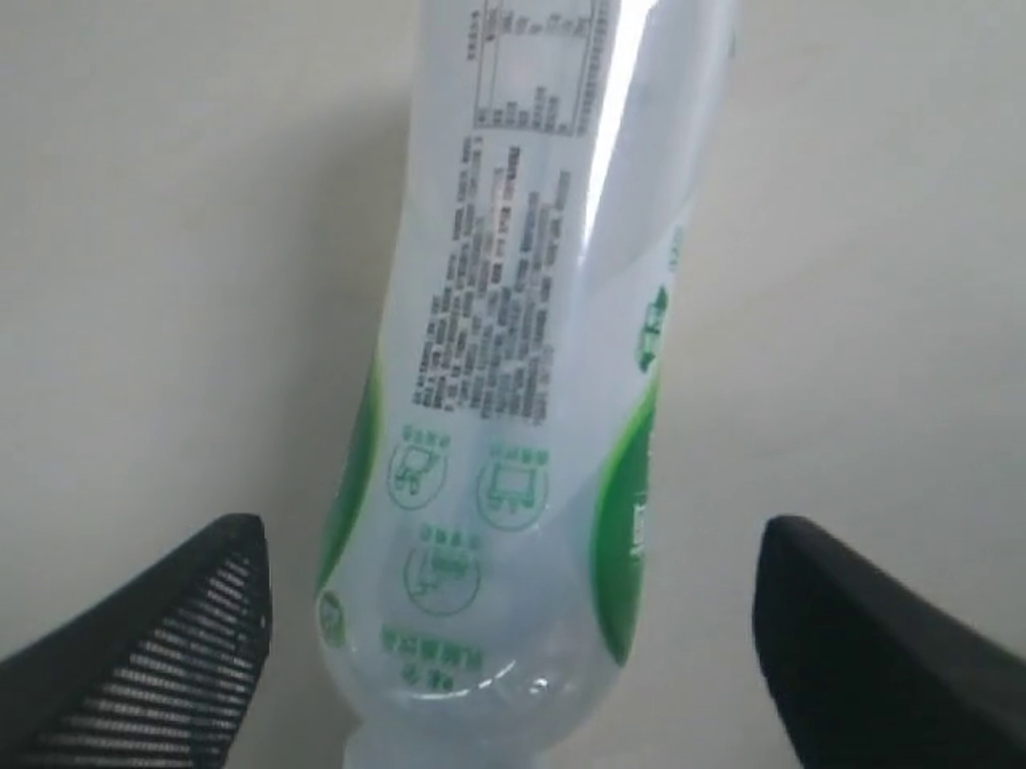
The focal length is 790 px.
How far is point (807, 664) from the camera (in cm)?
10.3
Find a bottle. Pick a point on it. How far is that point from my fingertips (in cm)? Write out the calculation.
Where the fingertips would meet: at (520, 575), depth ≈ 12.0 cm
Bottle: at (513, 402), depth ≈ 13.1 cm
Forward = object depth − fingertip depth = 13.1 − 12.0 = 1.1 cm
Right of the fingertips ≈ -0.1 cm
Down from the fingertips ≈ -2.6 cm
Straight-line distance = √(forward² + right² + down²) = √(1.1² + (-0.1)² + (-2.6)²) = 2.8 cm
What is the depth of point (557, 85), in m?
0.131
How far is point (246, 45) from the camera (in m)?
0.220
